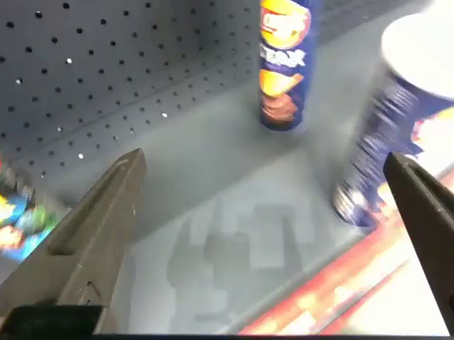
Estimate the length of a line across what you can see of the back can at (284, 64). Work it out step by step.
Real size ≈ 6.0 cm
Edges: (260, 64), (313, 66)
Size in pixels = sqrt((313 - 260)^2 + (66 - 64)^2) = 53 px
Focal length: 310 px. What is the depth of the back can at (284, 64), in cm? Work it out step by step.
Distance from the camera = focal length * real size / size in pixels = 310 * 6.0 / 53 = 35.1 cm
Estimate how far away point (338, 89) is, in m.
0.472
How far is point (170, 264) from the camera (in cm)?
33.4
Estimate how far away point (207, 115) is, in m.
0.458
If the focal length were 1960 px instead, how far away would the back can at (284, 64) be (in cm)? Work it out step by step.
Distance from the camera = focal length * real size / size in pixels = 1960 * 6.0 / 53 = 221.9 cm
